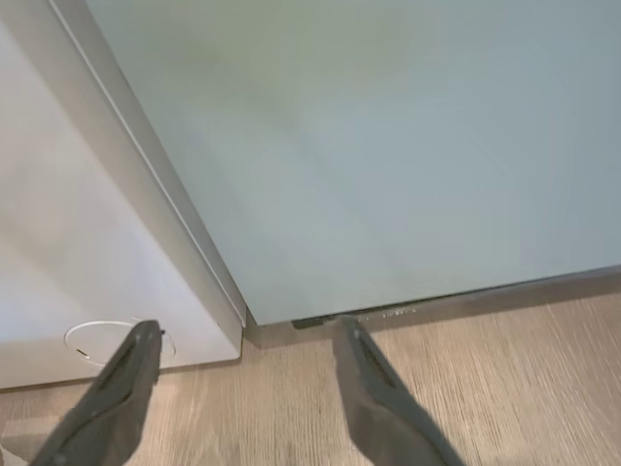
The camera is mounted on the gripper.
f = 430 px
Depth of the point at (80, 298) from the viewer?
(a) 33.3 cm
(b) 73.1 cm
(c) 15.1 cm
(a) 33.3 cm
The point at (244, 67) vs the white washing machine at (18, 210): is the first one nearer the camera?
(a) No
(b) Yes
(b) Yes
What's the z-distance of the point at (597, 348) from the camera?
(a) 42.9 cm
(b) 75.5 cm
(a) 42.9 cm
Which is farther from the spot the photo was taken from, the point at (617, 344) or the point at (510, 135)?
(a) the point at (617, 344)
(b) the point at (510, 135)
(a) the point at (617, 344)
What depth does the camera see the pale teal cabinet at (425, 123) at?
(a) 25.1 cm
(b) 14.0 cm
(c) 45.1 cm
(a) 25.1 cm
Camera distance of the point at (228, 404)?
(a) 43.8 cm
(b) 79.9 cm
(a) 43.8 cm
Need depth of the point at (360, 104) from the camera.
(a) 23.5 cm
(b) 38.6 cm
(a) 23.5 cm
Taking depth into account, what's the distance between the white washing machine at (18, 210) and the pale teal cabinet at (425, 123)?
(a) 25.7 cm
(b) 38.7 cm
(a) 25.7 cm
